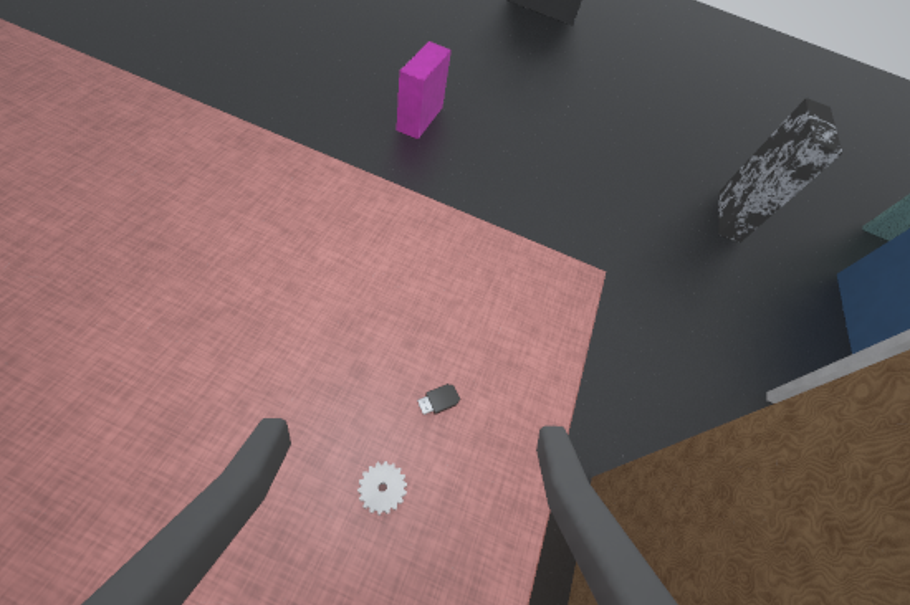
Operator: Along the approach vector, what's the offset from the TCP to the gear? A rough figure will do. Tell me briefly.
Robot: 161 mm along the approach axis.
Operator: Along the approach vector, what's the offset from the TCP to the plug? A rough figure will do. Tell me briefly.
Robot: 245 mm along the approach axis.
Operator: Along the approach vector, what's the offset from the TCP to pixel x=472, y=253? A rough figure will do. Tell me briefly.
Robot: 426 mm along the approach axis.
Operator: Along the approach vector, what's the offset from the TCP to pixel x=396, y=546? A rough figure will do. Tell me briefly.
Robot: 134 mm along the approach axis.
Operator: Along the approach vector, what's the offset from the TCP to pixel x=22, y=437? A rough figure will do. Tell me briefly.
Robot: 172 mm along the approach axis.
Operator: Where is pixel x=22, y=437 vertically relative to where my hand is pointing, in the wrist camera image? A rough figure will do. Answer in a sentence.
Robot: That's 176 mm down, gripper frame.
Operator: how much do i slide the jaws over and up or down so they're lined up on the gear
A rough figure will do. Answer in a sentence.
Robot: You'd go 50 mm left and 233 mm down.
